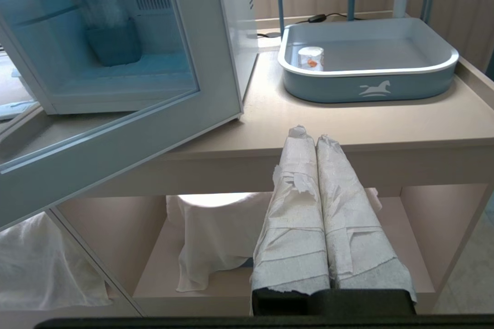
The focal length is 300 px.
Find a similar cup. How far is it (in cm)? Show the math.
Pixel: (311, 57)
Edges: (298, 58), (323, 58)
Apparent size = 323 - 298 = 25 px
Actual size ≈ 4.7 cm
Depth = focal length · actual size / apparent size = 300 · 4.7 / 25 = 56.4 cm
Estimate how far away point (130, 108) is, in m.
0.550
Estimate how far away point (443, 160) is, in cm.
47.9
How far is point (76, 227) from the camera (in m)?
0.632
